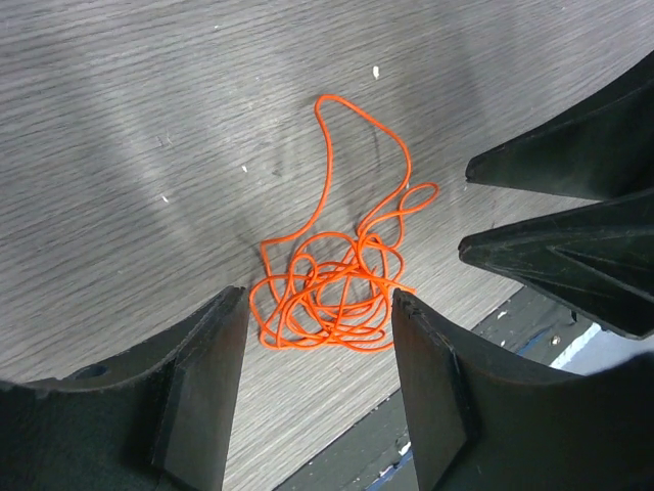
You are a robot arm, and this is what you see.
Operator: Answer this for the image: point (627,167) closer to the camera than point (117,75)?
[A] No
[B] Yes
Robot: [A]
Operator: Answer this for the image: point (194,223) closer to the camera than point (555,153)?
[A] No
[B] Yes
Robot: [B]
Operator: Answer this for the image: point (104,234) closer to the camera than point (404,18)?
[A] Yes
[B] No
Robot: [A]
Operator: Let me know the depth of point (286,233).
[A] 313 millimetres
[B] 187 millimetres
Robot: [B]
